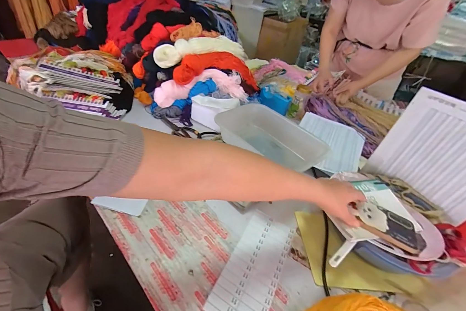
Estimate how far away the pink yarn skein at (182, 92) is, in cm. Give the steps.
Opposite edges: (153, 96), (243, 88)
True span ≈ 34.6 cm
Span in pixels = sqrt((243 - 153)^2 + (96 - 88)^2) = 90 px
Focal length ≈ 220 px
Distance = focal length * true span / span in pixels = 220 * 34.6 / 90 = 84.6 cm
